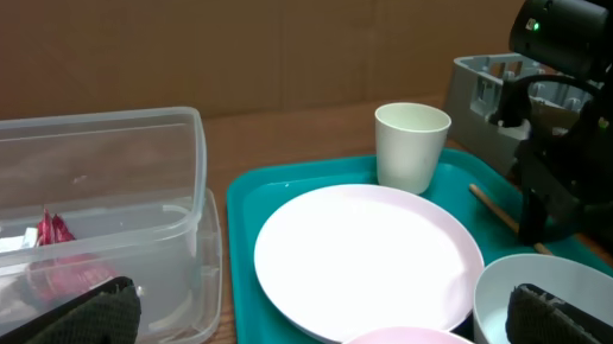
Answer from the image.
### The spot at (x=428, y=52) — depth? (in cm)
I'd estimate 65.9 cm.

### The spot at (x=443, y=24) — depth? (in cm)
I'd estimate 63.8 cm.

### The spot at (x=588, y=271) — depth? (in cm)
I'd estimate 27.2 cm.

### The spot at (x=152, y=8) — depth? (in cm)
I'd estimate 51.4 cm.

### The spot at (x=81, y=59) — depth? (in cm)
I'd estimate 52.5 cm.

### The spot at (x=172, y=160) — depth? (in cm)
I'd estimate 38.7 cm.

